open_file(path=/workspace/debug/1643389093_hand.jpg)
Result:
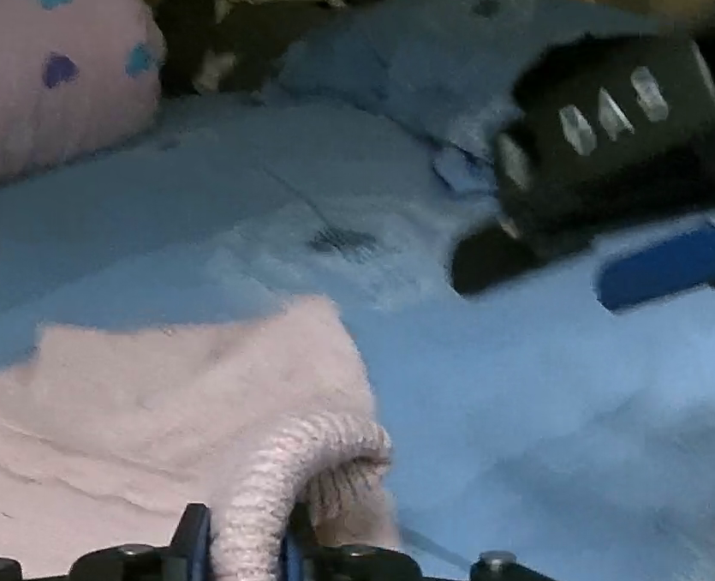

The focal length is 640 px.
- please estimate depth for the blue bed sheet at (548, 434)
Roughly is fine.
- Approximately 25 cm.
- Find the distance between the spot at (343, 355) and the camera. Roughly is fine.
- Approximately 29 cm.
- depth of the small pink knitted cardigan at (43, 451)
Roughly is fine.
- Approximately 23 cm.
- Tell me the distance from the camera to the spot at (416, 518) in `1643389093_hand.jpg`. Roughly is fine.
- Approximately 22 cm.
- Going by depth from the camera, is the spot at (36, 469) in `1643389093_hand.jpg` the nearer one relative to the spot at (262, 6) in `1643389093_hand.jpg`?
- Yes.
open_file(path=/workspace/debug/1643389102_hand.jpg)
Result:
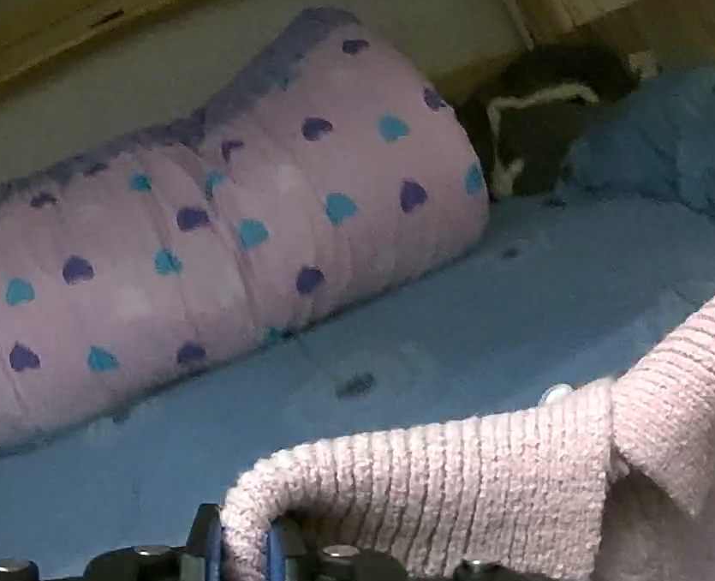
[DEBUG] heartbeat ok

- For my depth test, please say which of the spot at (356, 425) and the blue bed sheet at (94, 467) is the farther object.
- The blue bed sheet at (94, 467).
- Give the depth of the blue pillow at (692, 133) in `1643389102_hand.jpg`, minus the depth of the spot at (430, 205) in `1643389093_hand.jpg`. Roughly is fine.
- 37 cm.
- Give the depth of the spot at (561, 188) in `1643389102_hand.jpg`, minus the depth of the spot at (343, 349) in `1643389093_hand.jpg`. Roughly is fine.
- 83 cm.
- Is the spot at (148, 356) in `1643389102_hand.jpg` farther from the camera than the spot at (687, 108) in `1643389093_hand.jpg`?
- Yes.
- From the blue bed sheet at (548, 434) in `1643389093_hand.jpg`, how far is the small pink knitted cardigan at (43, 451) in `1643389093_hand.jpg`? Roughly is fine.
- Approximately 21 cm.
